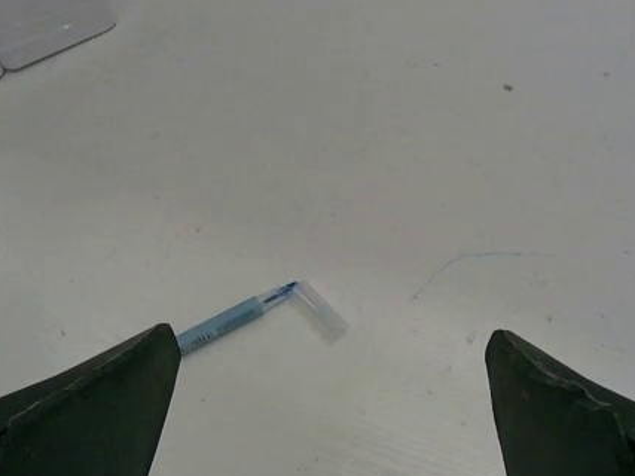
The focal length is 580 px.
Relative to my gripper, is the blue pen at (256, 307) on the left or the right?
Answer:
Left.
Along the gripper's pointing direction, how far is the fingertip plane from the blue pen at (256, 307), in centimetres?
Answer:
11.7 centimetres.
